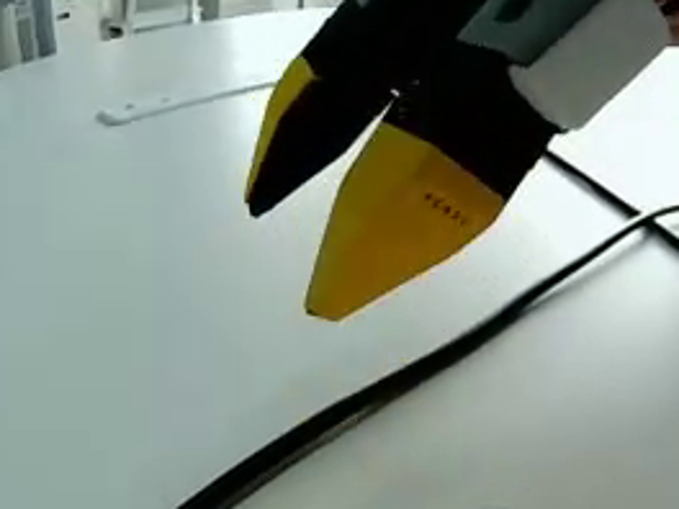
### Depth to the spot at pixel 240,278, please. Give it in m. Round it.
0.24 m

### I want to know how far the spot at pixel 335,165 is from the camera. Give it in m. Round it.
0.35 m

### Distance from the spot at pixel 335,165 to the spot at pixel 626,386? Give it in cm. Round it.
23 cm

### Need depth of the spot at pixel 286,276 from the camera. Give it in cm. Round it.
25 cm

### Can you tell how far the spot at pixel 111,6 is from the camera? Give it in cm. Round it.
310 cm

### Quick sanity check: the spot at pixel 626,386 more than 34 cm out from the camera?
no

